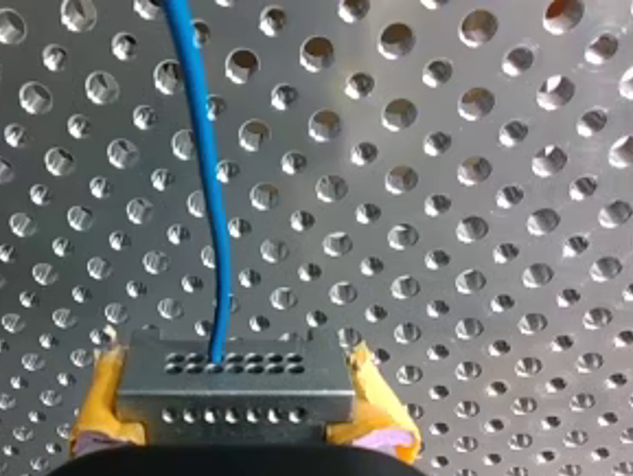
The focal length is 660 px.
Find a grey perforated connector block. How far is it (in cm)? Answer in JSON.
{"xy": [268, 398], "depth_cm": 11.3}
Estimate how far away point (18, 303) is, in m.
0.238
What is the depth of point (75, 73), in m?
0.184
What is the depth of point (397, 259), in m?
0.211
